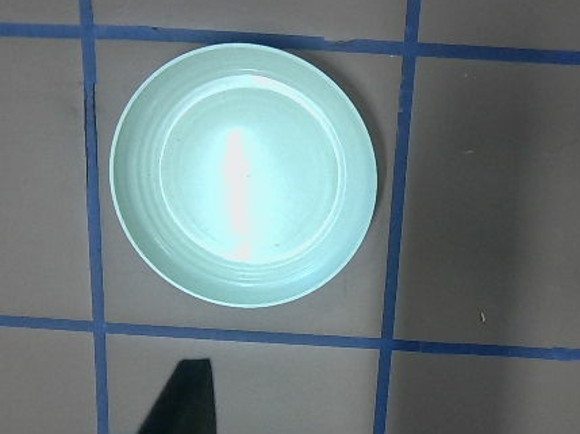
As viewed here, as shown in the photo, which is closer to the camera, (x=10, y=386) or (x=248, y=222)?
(x=248, y=222)

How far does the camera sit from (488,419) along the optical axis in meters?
0.507

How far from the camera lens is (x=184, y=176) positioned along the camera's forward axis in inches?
19.59

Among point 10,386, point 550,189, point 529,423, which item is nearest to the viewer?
point 550,189

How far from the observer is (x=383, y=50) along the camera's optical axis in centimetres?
46.6

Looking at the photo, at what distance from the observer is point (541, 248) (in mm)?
477

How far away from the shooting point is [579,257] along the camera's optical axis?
474 millimetres

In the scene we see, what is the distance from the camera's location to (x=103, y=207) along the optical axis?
1.685ft

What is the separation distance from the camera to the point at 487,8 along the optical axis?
17.78 inches

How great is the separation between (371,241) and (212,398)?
35.8cm

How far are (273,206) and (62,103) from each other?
7.11 inches

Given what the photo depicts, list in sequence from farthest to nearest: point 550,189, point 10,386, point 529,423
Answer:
point 10,386 → point 529,423 → point 550,189

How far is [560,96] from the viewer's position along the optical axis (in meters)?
0.456

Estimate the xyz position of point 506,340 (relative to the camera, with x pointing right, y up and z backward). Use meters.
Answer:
(0.175, -0.100, -0.493)

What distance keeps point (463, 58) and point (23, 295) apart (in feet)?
1.310

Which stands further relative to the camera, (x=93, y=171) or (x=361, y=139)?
(x=93, y=171)

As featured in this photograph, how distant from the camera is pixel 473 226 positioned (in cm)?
48.1

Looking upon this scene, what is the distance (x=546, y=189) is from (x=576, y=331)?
0.393 feet

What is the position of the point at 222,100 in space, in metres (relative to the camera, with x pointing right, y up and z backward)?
(-0.051, 0.089, -0.484)

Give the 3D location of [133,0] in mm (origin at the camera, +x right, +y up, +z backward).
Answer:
(-116, 162, -482)

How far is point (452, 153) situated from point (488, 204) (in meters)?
0.050

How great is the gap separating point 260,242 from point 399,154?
130 millimetres

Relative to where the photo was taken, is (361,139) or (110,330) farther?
(110,330)
